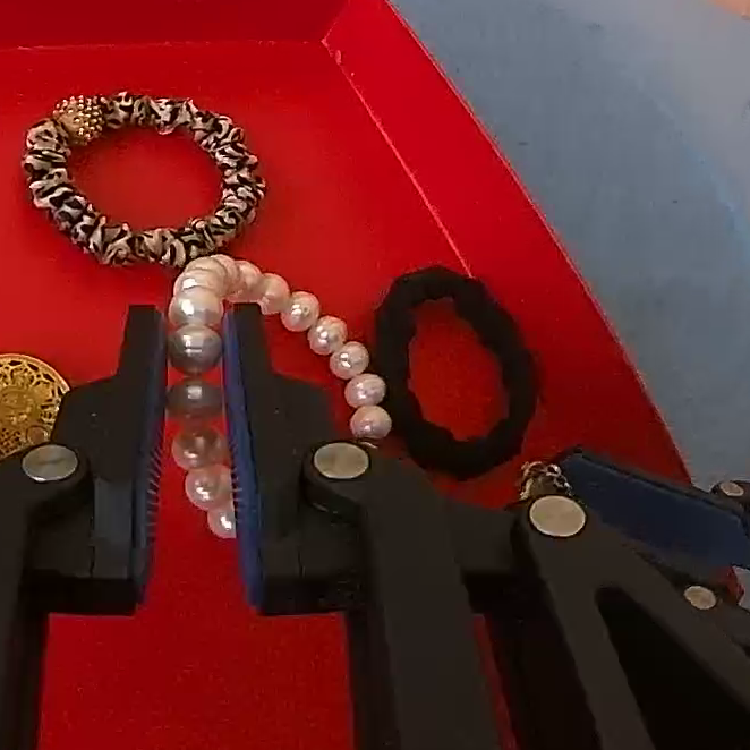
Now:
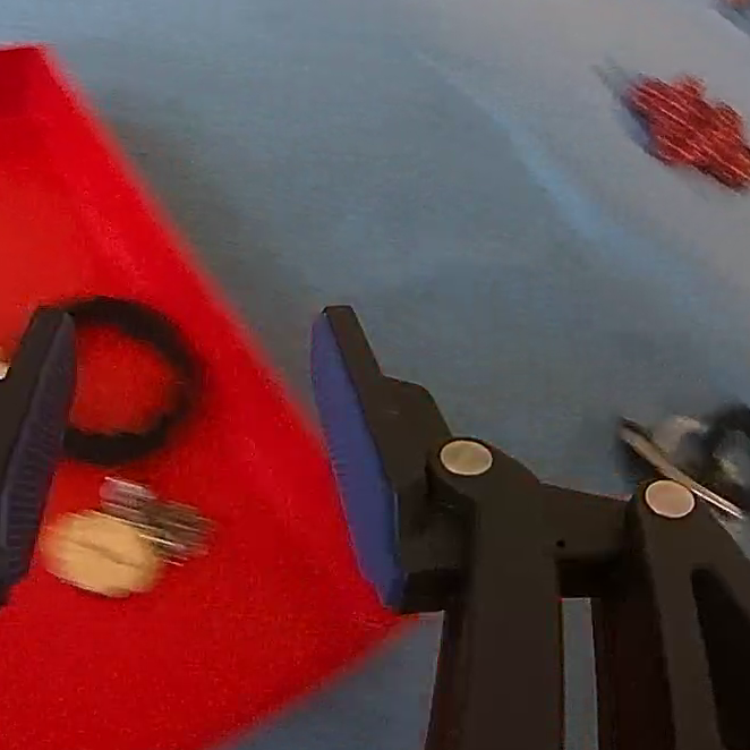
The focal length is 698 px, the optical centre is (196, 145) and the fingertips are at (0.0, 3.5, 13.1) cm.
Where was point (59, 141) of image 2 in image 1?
[366, 82]
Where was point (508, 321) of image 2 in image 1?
[716, 343]
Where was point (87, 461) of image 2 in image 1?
[443, 470]
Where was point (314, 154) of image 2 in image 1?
[566, 147]
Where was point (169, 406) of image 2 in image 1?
[507, 413]
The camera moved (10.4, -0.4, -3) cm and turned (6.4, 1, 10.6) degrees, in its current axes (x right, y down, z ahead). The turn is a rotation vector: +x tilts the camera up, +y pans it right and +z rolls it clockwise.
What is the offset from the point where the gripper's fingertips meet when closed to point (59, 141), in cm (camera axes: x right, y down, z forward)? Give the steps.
Same point in image 1: (366, 82)
Lens distortion: small
With the camera's turn undone = (366, 82) rotated by (-6.4, -1, -10.6) degrees = (345, 131)
Parallax in x = 345 − 59 = 286 px
Pixels from centre = 345 − 196 = 149 px
Depth = (focal length × move right − pixels from centre × move ahead) / parallax = (698 × 10.4 − 149 × (-3)) / 286 = (7259.2 − (-447)) / 286 = 7706.2 / 286 = 26.9 cm
Right of the camera = (x − centre x) × depth / focal length = (59 − 196) × 26.9 / 698 = -5.3 cm
Down from the camera = (y − centre y) × depth / focal length = (141 − 145) × 26.9 / 698 = -0.2 cm
Offset = (right, down, depth) − fingertips = (-5.3, -0.2, 26.9) − (0.0, 3.5, 13.1) = (-5.3, -3.7, 13.8) cm
Would the fingertips close on that exact spot? no
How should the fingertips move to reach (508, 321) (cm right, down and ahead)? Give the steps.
Same point in image 1: (716, 343)
Lens distortion: too large to triangulate
Estimated depth ≈ 24.6 cm
Right of the camera ≈ 12.1 cm
Down from the camera ≈ 6.8 cm
Offset = (right, down, depth) − fingertips = (12.1, 6.8, 24.6) − (0.0, 3.5, 13.1) = (12.1, 3.3, 11.5) cm
Would the fingertips close on that exact spot? no
